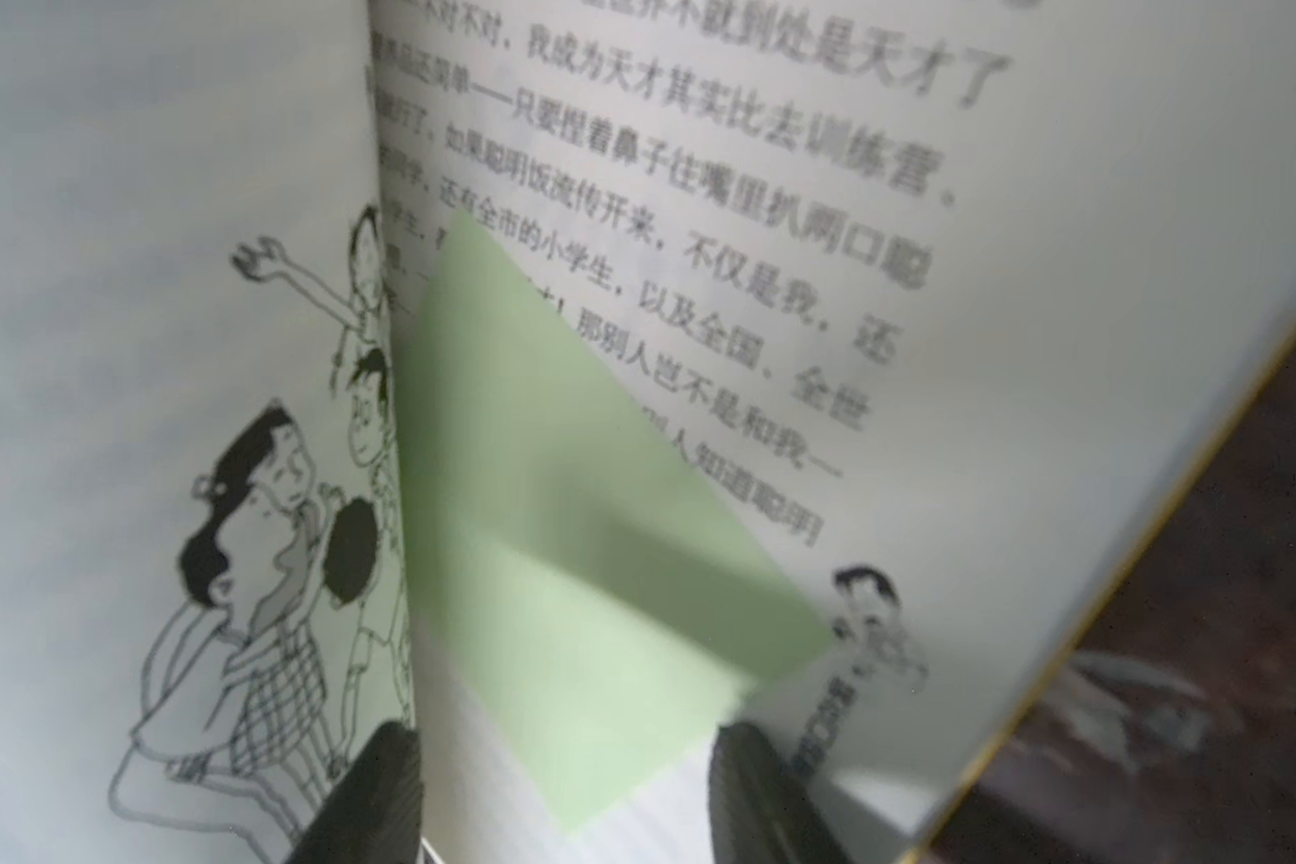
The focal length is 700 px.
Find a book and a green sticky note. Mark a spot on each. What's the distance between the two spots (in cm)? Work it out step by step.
Book: pixel (927, 79), depth: about 5.7 cm
Green sticky note: pixel (609, 608), depth: about 10.3 cm
Difference across the image: about 6.0 cm
Depth difference = 10.3 - 5.7 = 4.6 cm
Straight-line distance = sqrt(difference across the image^2 + depth difference^2) = sqrt(6.0^2 + 4.6^2) = 7.6 cm
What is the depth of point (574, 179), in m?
0.084
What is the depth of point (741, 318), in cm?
7.7
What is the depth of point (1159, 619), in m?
0.071
